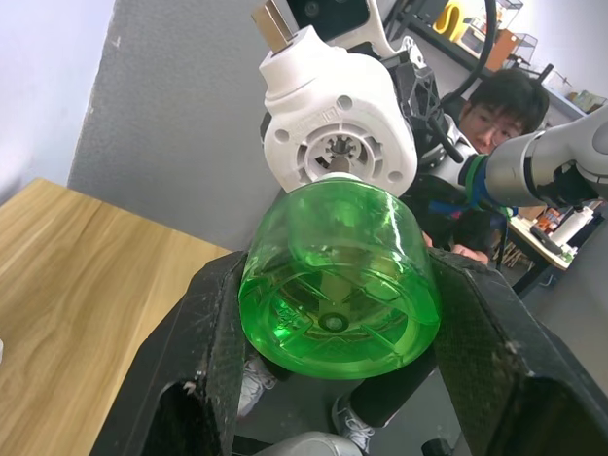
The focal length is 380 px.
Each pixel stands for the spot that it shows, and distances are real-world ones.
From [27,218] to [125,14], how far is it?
14.97 inches

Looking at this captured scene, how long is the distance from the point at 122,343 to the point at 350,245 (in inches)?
15.14

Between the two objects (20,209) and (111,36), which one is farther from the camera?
(111,36)

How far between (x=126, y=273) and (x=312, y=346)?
0.426 meters

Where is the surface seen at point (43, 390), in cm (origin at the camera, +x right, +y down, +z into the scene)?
(-21.9, 13.7, 32.2)

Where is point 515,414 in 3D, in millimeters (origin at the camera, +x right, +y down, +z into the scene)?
(33, 30, 60)

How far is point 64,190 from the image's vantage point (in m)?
0.523

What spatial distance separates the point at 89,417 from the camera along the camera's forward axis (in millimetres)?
322

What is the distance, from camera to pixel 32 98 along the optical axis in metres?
0.488

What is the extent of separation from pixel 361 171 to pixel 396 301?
0.071m

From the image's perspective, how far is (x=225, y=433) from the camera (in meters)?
0.068

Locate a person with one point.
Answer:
[498, 104]

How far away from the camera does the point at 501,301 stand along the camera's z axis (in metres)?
0.069

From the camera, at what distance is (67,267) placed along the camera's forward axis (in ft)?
1.391

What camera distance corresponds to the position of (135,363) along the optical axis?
0.062 m

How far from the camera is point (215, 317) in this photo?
2.68 inches

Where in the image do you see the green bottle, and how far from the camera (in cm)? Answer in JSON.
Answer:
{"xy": [335, 277], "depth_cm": 8.2}

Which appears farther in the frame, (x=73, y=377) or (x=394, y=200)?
(x=73, y=377)

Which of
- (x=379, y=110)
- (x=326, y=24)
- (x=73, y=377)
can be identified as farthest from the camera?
(x=73, y=377)
